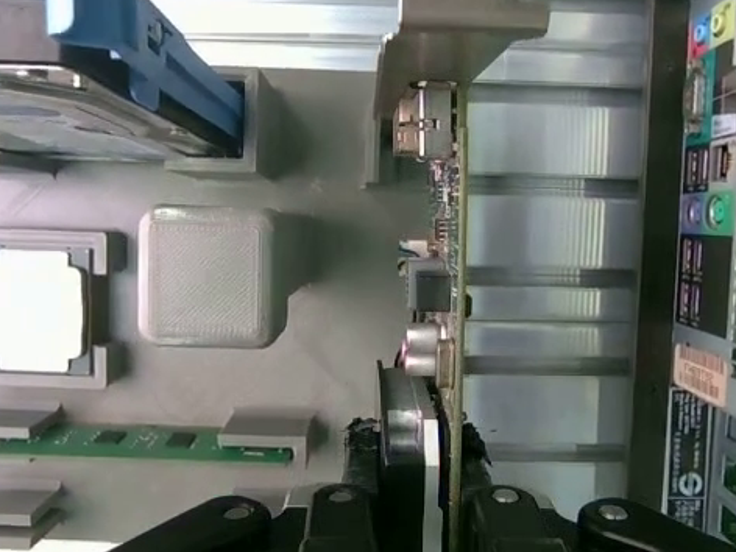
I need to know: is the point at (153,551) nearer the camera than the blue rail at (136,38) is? Yes
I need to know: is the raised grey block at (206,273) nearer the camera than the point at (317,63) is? Yes
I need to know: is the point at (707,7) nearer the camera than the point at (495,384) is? Yes
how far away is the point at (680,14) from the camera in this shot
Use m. 0.240 m
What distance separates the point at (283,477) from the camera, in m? 0.269 m
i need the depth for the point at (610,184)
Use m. 0.265 m
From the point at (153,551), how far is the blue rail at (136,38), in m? 0.094 m
